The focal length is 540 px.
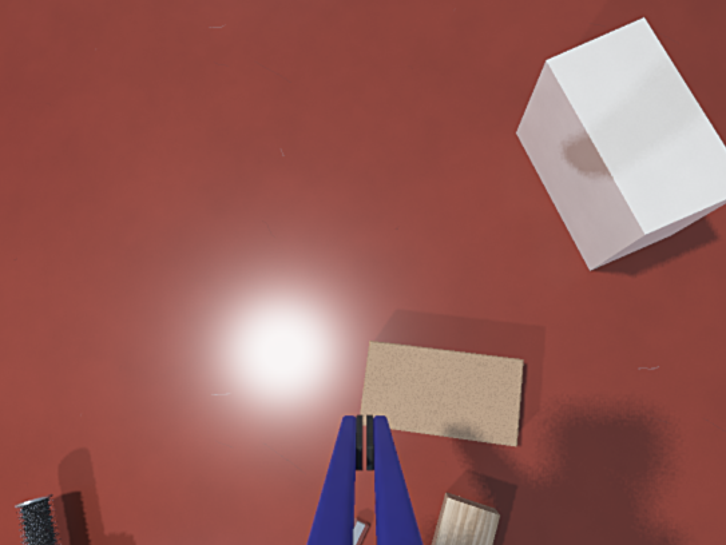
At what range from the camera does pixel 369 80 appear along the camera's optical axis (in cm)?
37.3

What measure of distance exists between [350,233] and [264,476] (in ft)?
0.522

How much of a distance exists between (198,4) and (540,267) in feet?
0.998

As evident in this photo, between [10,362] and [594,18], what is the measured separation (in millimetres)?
449

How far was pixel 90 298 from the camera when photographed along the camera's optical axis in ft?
1.175

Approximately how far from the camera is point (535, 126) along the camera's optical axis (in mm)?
323

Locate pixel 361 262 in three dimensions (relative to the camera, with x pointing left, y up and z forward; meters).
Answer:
(0.001, 0.006, 0.347)

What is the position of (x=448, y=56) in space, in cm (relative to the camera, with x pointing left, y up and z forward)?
(-5.8, 14.6, 37.2)

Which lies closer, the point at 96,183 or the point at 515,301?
the point at 515,301

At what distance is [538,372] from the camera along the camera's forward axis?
1.063 feet

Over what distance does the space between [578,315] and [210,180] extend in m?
0.252

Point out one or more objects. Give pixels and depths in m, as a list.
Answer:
- block (625, 144): 0.265 m
- box (444, 392): 0.303 m

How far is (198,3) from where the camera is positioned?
0.398 m

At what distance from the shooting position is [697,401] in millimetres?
313

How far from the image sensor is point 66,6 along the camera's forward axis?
1.336 feet

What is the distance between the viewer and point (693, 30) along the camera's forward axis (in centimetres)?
36.1
